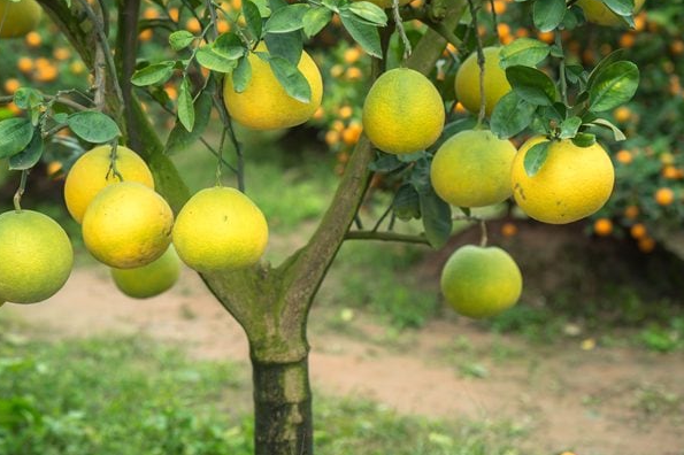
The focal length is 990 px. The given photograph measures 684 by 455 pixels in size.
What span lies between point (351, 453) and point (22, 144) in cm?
196

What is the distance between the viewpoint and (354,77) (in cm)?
436

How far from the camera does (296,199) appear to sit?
244 inches

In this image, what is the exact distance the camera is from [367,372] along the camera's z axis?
3983mm

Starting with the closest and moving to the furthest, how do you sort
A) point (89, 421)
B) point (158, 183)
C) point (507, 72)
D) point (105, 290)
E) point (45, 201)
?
1. point (507, 72)
2. point (158, 183)
3. point (89, 421)
4. point (105, 290)
5. point (45, 201)

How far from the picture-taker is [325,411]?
3.41 m

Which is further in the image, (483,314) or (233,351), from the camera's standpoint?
(233,351)

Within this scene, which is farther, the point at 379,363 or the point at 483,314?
the point at 379,363

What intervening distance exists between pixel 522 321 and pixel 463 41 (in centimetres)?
282

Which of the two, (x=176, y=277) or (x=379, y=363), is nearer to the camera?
(x=176, y=277)

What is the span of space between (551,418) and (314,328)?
130 centimetres

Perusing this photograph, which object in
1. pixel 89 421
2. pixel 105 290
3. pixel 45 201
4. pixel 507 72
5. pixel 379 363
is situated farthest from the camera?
pixel 45 201

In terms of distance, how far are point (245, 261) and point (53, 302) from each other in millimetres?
3751

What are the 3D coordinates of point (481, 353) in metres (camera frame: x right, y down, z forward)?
(0.58, 0.53, 4.22)

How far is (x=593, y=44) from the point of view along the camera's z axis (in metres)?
4.38

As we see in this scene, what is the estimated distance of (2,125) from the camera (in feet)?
4.16

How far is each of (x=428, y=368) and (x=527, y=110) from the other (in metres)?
2.85

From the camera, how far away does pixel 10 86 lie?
5330 millimetres

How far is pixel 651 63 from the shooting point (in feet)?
13.9

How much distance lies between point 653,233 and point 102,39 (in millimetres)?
3406

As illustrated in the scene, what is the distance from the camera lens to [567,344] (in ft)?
14.2

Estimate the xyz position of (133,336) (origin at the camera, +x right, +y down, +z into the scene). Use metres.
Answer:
(-0.91, 0.47, 4.32)

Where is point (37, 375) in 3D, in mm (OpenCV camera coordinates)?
(-1118, 542, 3622)
